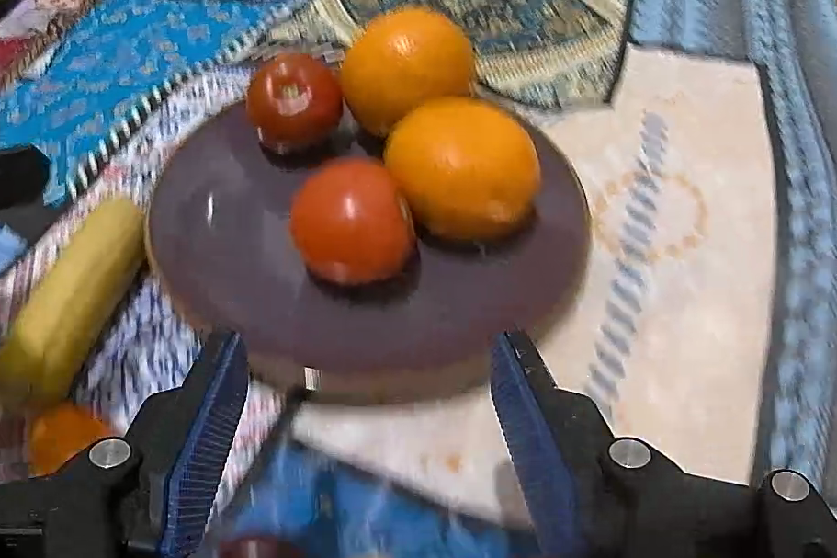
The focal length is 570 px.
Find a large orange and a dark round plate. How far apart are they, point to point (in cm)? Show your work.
Large orange: at (409, 60), depth ≈ 25.0 cm
Dark round plate: at (419, 334), depth ≈ 20.8 cm
Gap in the image plane ≈ 11.3 cm
Depth gap = 25.0 − 20.8 = 4.2 cm
Total distance = √(gap in the image plane² + depth gap²) = √(11.3² + 4.2²) = 12.1 cm
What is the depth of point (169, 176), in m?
0.255
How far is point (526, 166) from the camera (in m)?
0.222
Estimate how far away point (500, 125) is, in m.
0.229
